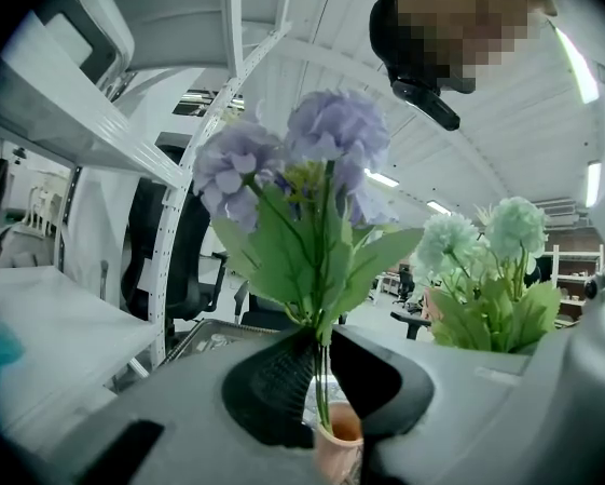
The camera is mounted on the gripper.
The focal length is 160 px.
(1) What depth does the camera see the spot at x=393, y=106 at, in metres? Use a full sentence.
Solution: The spot at x=393, y=106 sits 1.58 m from the camera.
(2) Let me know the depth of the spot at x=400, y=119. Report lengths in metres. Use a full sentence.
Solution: From where the picture was taken, the spot at x=400, y=119 is about 1.72 m away.
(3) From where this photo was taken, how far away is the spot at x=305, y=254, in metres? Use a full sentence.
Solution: Looking through the camera, the spot at x=305, y=254 is about 0.10 m away.
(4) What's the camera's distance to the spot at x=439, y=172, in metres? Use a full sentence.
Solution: The distance from the camera to the spot at x=439, y=172 is 2.27 m.
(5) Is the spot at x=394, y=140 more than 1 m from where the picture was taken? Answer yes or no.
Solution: yes
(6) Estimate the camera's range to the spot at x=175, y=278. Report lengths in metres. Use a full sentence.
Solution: The distance between the lens and the spot at x=175, y=278 is 0.64 m.
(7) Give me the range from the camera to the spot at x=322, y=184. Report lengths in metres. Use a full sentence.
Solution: The camera is separated from the spot at x=322, y=184 by 0.10 m.
